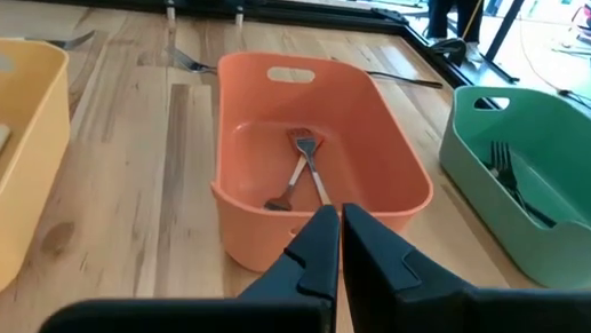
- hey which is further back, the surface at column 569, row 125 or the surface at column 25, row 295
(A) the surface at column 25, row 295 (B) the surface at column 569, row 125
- (B) the surface at column 569, row 125
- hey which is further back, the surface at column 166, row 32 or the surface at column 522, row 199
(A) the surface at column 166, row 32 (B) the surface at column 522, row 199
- (A) the surface at column 166, row 32
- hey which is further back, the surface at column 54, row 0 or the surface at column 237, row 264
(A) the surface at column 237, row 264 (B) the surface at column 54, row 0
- (B) the surface at column 54, row 0
